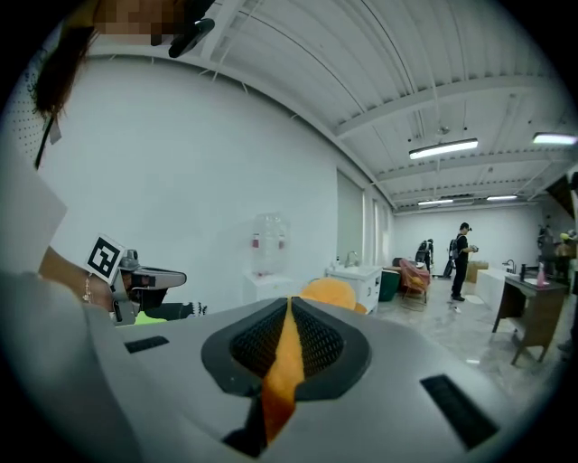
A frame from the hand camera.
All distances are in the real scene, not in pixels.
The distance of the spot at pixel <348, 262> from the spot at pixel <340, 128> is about 2.034 metres.
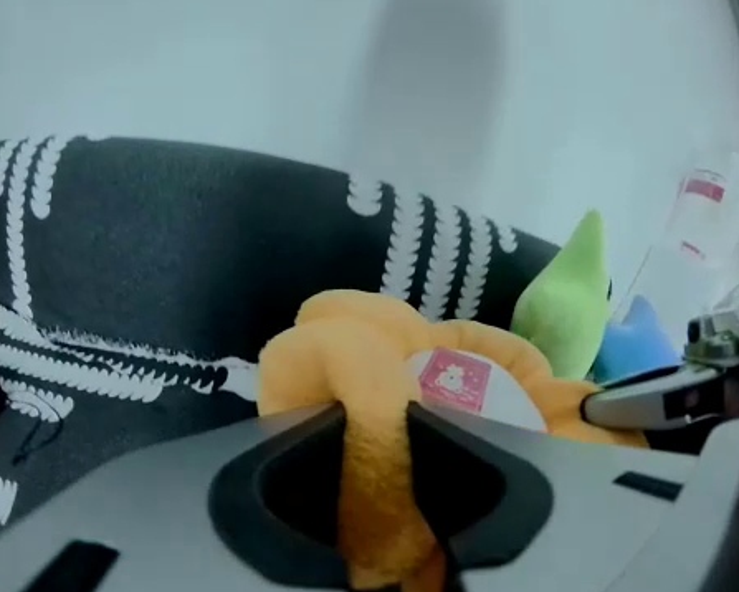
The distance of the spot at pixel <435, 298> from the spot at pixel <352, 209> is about 0.178 metres.
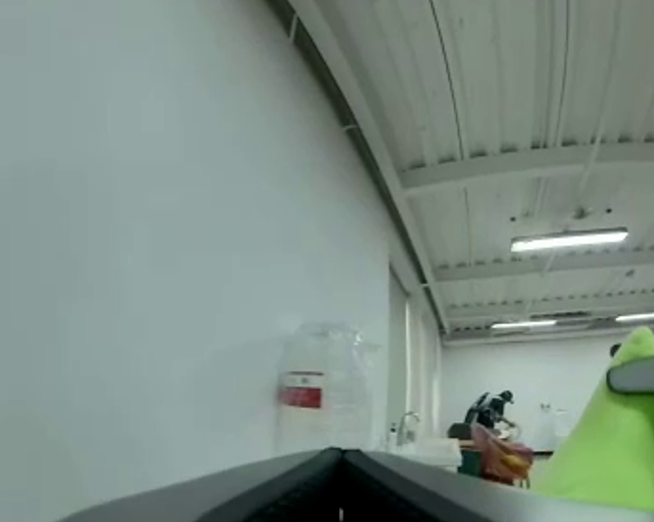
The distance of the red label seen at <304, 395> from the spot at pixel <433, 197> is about 2.309 metres.
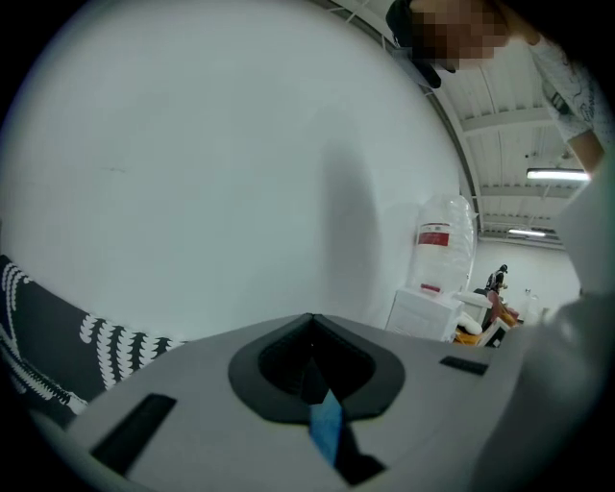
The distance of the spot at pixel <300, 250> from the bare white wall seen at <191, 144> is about 0.392 metres.
